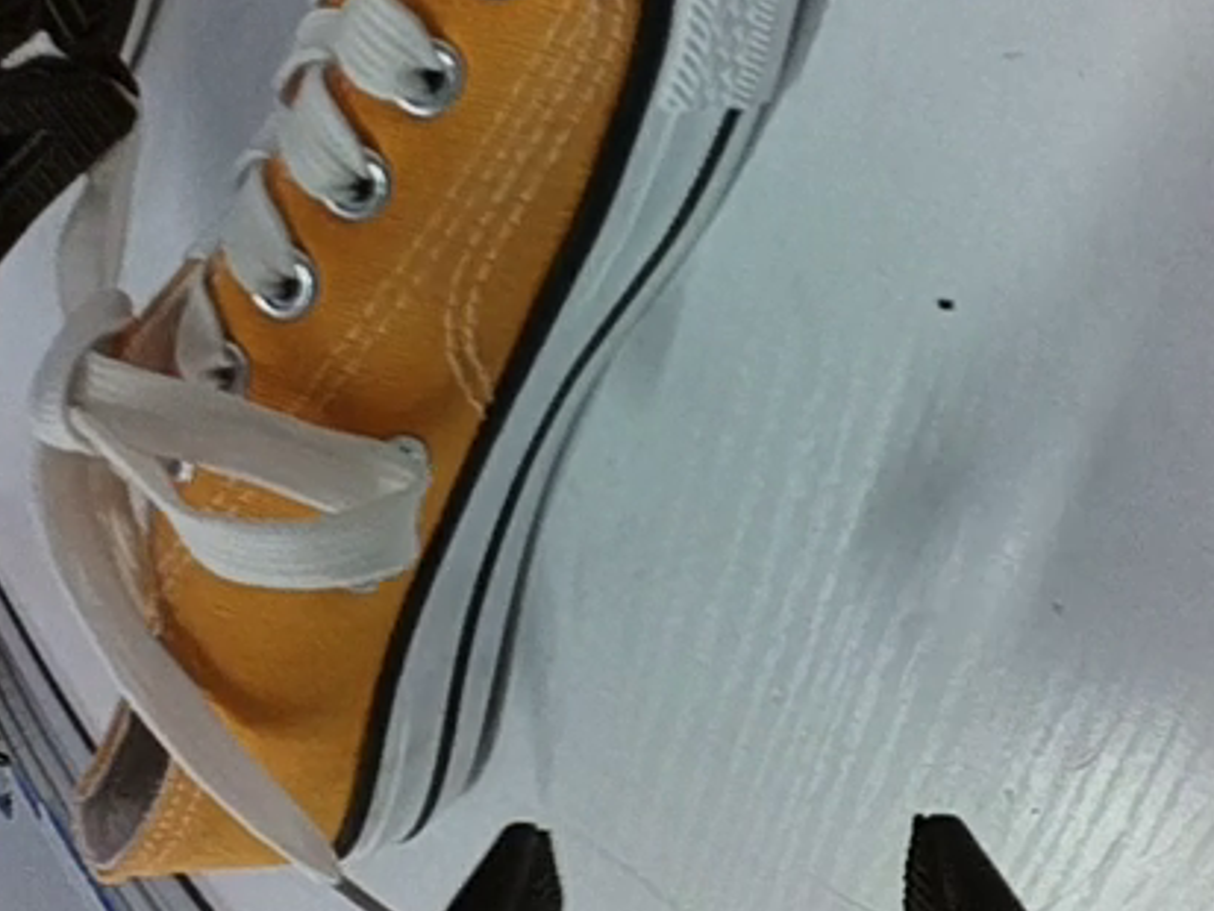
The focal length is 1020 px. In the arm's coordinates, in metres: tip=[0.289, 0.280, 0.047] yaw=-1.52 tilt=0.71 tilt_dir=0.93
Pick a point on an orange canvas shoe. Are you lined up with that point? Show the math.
Orange canvas shoe: pixel (295, 462)
Where the gripper would land, going straight down: (943, 705)
Gap right in the picture ≈ -0.062 m
Gap up in the picture ≈ 0.036 m
Picture right, in the arm's axes = (cos(yaw), sin(yaw)) = (cos(-1.52), sin(-1.52)) = (0.051, -0.999)
Picture up, in the arm's axes = (-sin(yaw), cos(yaw)) = (0.999, 0.051)
Move = gap right × picture right + gap up × picture up = -0.062 × (0.051, -0.999) + 0.036 × (0.999, 0.051) = (0.033, 0.064) m
New position = tip + move = (0.289, 0.280) + (0.033, 0.064) = (0.322, 0.344) m
Length of the move = √(0.033² + 0.064²) = 0.072 m
Lined up (within 0.02 m)? 0.072 ≥ 0.02, so no
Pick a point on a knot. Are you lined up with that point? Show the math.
Knot: pixel (104, 315)
Where the gripper would land, going straight down: (943, 705)
Gap right in the picture ≈ -0.096 m
Gap up in the picture ≈ 0.055 m
Picture right, in the arm's axes = (cos(yaw), sin(yaw)) = (cos(-1.52), sin(-1.52)) = (0.051, -0.999)
Picture up, in the arm's axes = (-sin(yaw), cos(yaw)) = (0.999, 0.051)
Move = gap right × picture right + gap up × picture up = -0.096 × (0.051, -0.999) + 0.055 × (0.999, 0.051) = (0.050, 0.099) m
New position = tip + move = (0.289, 0.280) + (0.050, 0.099) = (0.339, 0.379) m
Length of the move = √(0.050² + 0.099²) = 0.111 m
Lined up (within 0.02 m)? 0.111 ≥ 0.02, so no
